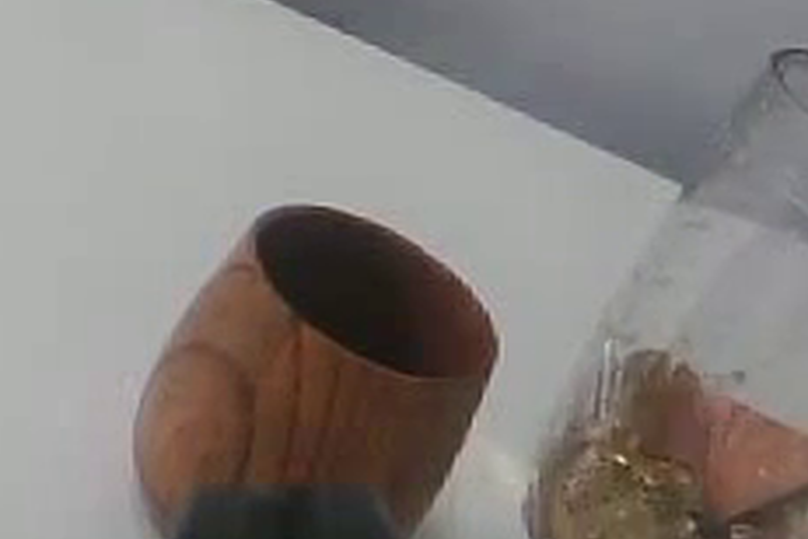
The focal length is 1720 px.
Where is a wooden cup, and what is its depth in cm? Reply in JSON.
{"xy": [323, 362], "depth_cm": 36.7}
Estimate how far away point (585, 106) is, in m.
0.807
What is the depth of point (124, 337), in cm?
48.0
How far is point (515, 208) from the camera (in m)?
0.680
